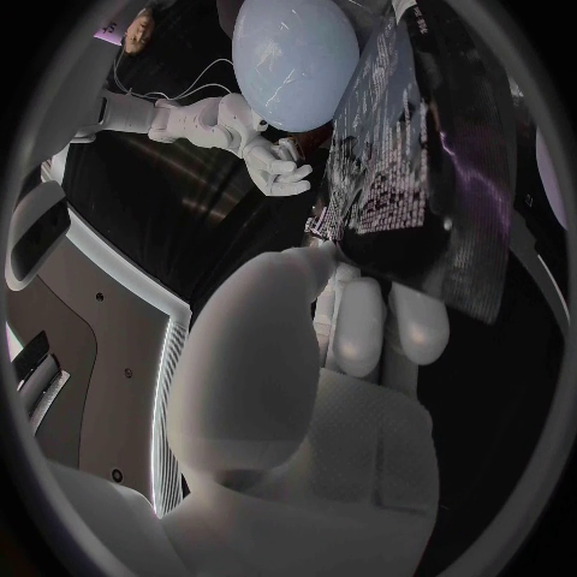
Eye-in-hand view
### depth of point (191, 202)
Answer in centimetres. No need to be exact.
107 centimetres

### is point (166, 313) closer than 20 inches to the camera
Nope

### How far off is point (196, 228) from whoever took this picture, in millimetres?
1195 millimetres

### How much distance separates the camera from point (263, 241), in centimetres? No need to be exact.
110 centimetres

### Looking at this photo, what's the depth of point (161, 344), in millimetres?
1074 millimetres

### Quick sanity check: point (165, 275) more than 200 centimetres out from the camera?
Nope

